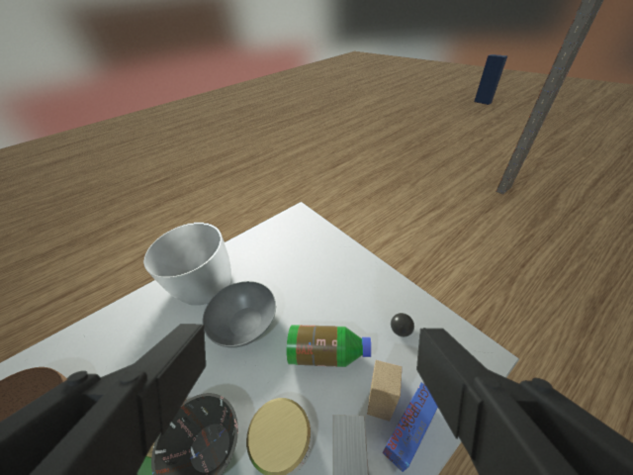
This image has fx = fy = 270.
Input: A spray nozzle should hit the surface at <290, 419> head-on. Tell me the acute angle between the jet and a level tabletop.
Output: Roughly 90 degrees.
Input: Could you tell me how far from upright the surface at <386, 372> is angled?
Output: Roughly 90 degrees.
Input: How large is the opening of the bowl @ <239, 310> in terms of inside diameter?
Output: Roughly 13 cm.
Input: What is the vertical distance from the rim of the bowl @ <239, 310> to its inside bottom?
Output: Roughly 4 cm.
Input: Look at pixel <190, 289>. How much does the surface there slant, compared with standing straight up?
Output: Roughly 4 degrees.
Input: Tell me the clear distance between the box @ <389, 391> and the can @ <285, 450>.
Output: Roughly 8 cm.
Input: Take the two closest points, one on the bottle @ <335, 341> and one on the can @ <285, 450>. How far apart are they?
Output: Roughly 5 cm.
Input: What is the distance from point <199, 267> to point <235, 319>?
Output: Roughly 12 cm.
